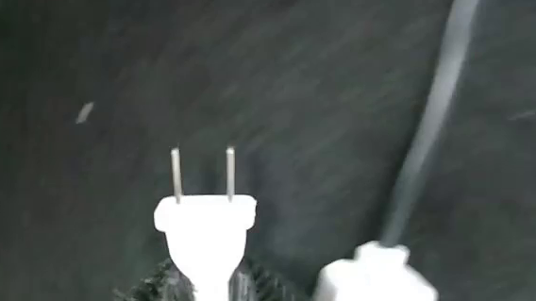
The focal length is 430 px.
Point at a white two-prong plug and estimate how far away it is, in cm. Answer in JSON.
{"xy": [205, 227], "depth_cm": 10.9}
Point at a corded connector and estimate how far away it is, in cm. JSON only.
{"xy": [377, 298], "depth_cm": 11.8}
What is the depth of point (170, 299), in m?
0.11
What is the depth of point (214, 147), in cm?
11.9
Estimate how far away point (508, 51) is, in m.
0.12
